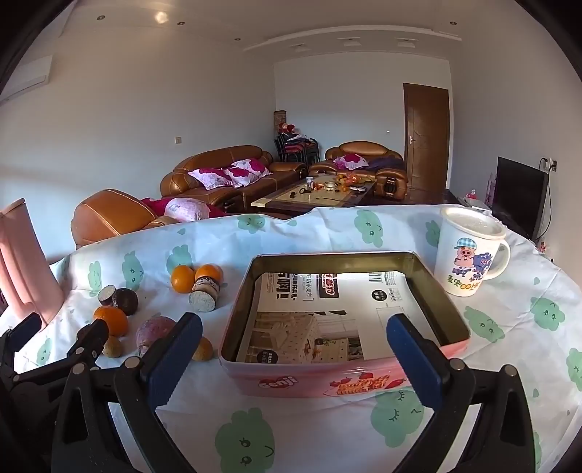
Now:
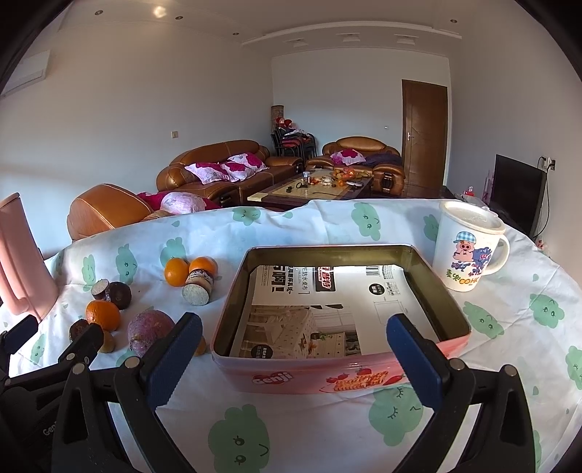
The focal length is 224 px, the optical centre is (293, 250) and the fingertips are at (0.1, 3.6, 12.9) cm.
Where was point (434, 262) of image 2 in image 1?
[436, 268]
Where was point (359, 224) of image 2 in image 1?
[362, 231]
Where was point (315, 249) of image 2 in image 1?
[319, 257]
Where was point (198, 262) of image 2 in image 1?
[204, 270]
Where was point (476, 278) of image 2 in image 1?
[477, 283]
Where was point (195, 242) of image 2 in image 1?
[201, 249]
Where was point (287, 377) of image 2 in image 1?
[292, 381]
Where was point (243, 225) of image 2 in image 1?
[248, 233]
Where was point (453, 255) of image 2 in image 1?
[453, 261]
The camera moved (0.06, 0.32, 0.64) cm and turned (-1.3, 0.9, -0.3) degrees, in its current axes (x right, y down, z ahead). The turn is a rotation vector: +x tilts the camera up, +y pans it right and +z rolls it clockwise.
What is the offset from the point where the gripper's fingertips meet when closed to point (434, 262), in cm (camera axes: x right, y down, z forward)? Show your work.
Match in image 1: (436, 268)
Lens distortion: too large to triangulate
Depth by eye ~ 26.3 cm
Right of the camera ~ 19.4 cm
Down from the camera ~ 1.6 cm
From the fingertips = (right, down, depth) - fingertips = (19.4, 1.6, 26.3) - (0.1, 3.6, 12.9) = (19.3, -2.0, 13.4) cm
Would the fingertips close on that exact spot? no
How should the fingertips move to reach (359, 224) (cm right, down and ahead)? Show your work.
Match in image 1: (362, 231)
Lens distortion: small
Without the rotation = (362, 231) rotated by (1.3, -0.9, 0.3) degrees = (358, 226)
Shift in y = 226 - 224 = 2 px, too small to triangulate
Depth by eye ~ 31.2 cm
Right of the camera ~ 9.5 cm
Down from the camera ~ -3.7 cm
From the fingertips = (right, down, depth) - fingertips = (9.5, -3.7, 31.2) - (0.1, 3.6, 12.9) = (9.4, -7.3, 18.3) cm
Would the fingertips close on that exact spot? no
